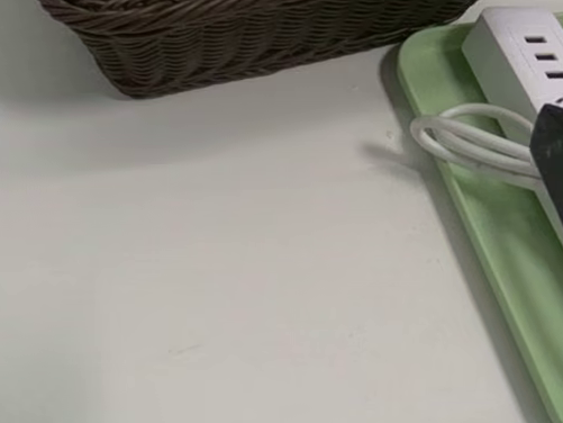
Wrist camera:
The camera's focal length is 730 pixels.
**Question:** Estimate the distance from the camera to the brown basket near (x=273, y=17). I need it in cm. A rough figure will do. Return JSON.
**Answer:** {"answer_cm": 37}

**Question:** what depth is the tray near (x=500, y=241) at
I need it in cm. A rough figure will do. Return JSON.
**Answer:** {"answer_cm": 38}

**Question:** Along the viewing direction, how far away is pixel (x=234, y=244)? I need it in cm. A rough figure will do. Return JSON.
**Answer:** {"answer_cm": 37}

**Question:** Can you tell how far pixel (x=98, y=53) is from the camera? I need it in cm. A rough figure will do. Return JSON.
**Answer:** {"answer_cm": 37}

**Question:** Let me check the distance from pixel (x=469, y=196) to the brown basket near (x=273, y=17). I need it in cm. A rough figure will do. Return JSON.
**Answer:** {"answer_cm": 14}

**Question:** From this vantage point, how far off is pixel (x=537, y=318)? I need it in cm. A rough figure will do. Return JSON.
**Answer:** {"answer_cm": 36}

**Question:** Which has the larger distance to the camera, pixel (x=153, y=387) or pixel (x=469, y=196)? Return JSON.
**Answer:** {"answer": "pixel (x=469, y=196)"}

